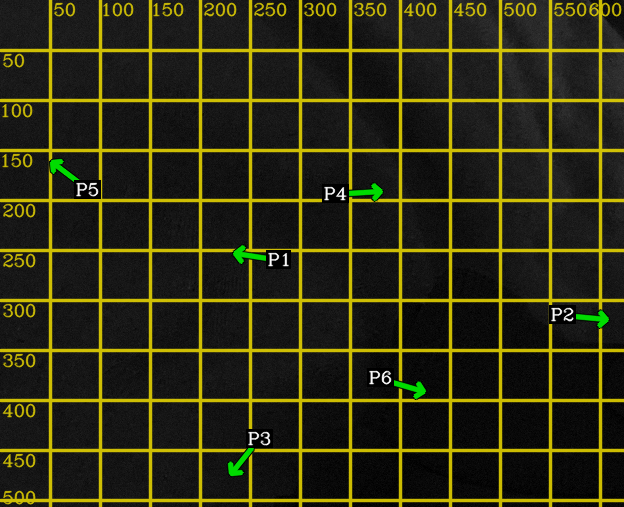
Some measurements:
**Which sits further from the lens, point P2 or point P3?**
point P2

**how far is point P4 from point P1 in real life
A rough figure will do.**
4 centimetres

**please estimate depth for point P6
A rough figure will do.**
12 centimetres

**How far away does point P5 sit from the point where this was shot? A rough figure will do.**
14 centimetres

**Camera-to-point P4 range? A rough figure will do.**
16 centimetres

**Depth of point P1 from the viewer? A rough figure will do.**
15 centimetres

